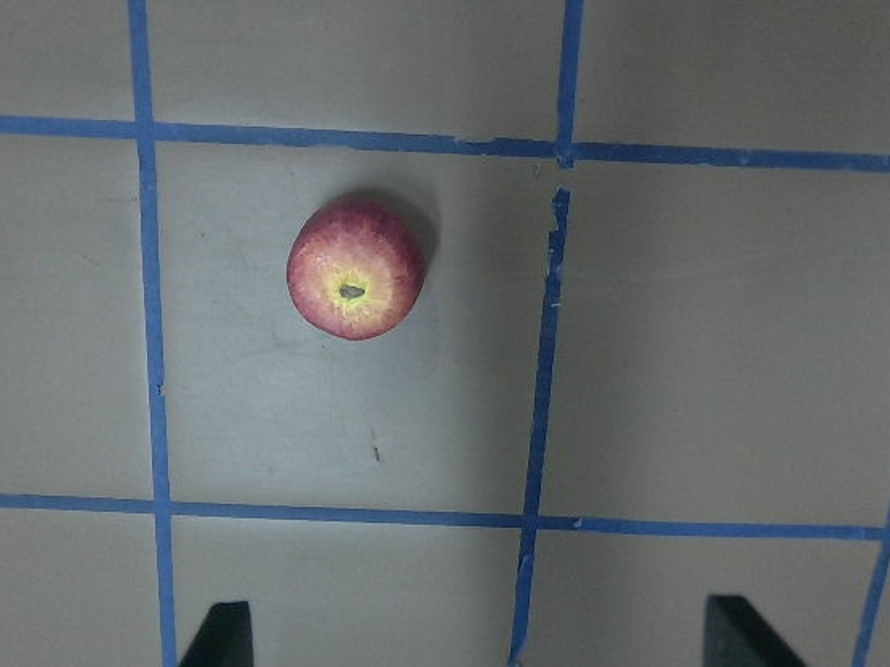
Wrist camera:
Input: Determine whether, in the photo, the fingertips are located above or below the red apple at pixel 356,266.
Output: Below
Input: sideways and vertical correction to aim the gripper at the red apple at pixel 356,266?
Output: Left 45 millimeters and up 74 millimeters
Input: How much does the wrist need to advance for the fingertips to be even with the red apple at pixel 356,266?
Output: 229 millimeters
